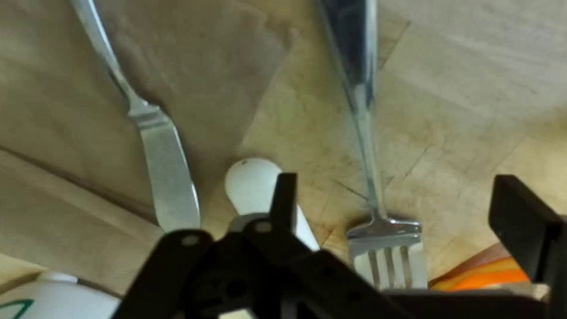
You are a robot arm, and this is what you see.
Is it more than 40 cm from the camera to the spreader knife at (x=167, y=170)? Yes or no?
No
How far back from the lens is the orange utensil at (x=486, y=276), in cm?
The camera is 24 cm from the orange utensil at (x=486, y=276).
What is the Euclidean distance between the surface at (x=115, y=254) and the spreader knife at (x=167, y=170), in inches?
Straight line: 3 in.
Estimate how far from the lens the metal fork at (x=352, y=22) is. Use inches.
About 6 in.
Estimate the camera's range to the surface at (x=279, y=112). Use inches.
Somewhere near 8 in.
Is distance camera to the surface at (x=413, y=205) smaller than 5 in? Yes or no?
No
